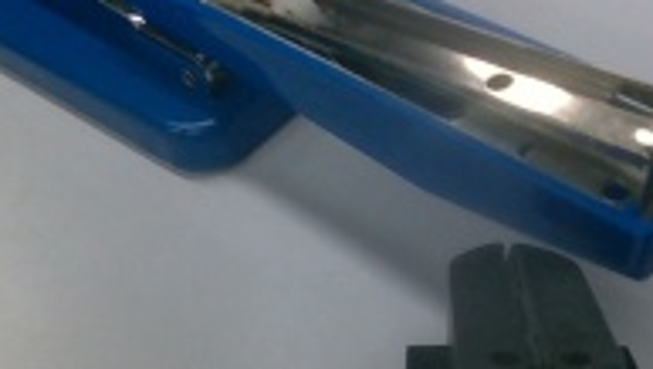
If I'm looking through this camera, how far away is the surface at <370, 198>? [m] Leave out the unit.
0.142
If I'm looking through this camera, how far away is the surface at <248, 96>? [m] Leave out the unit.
0.148
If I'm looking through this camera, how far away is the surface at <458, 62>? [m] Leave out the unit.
0.109
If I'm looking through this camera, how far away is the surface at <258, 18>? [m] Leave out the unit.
0.130
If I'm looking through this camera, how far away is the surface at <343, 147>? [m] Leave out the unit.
0.152
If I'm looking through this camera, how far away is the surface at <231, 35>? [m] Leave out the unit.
0.133
